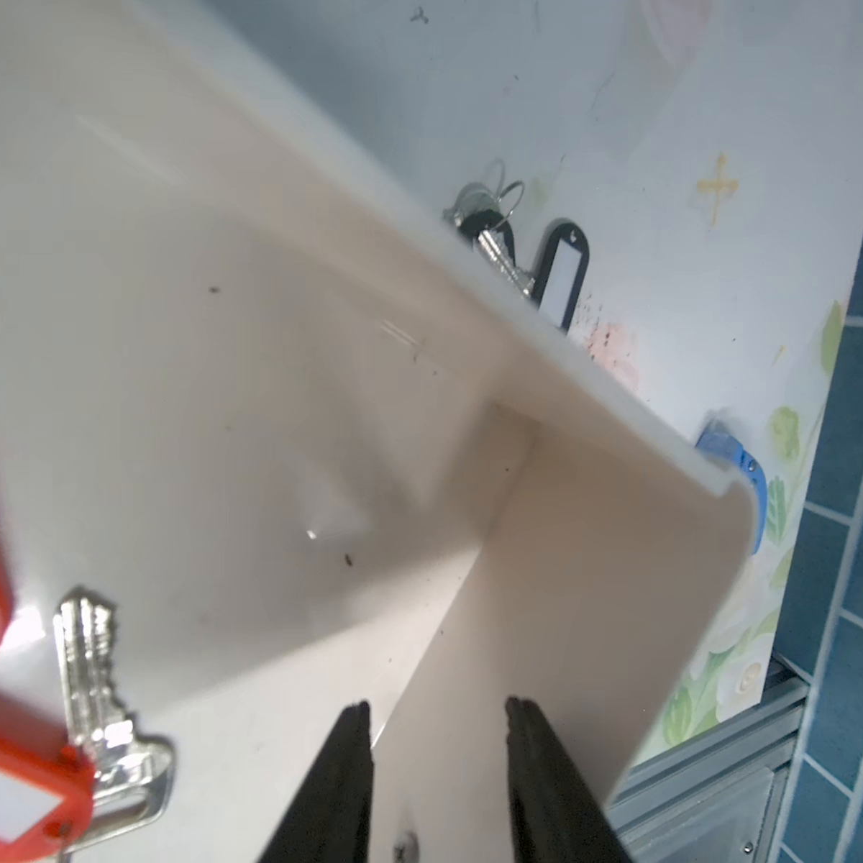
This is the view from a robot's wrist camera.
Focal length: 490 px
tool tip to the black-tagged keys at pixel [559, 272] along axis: 138 millimetres
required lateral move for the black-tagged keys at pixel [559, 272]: right
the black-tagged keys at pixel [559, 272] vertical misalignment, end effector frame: 60 millimetres up
